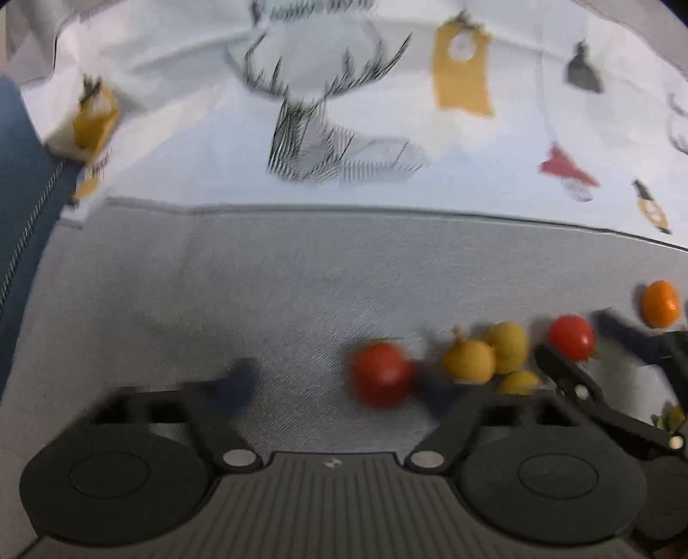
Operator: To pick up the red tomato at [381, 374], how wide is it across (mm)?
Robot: Something like 32 millimeters.
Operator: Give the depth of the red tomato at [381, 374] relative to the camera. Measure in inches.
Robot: 6 inches.
